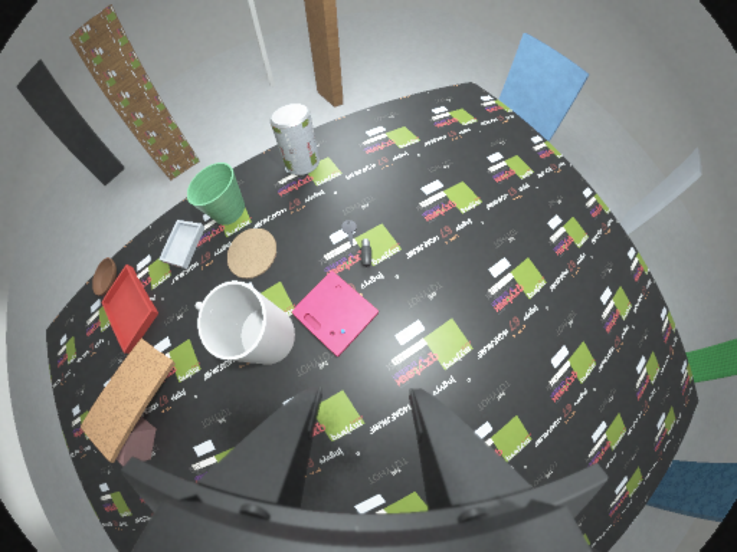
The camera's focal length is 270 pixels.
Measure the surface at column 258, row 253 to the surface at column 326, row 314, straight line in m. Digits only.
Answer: 0.153
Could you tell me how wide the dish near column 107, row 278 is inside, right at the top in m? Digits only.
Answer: 0.079
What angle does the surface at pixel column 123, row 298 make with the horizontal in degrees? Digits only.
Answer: 1
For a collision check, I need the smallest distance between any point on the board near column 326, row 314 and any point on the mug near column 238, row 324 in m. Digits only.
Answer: 0.008
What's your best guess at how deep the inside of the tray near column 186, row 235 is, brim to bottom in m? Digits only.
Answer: 0.010
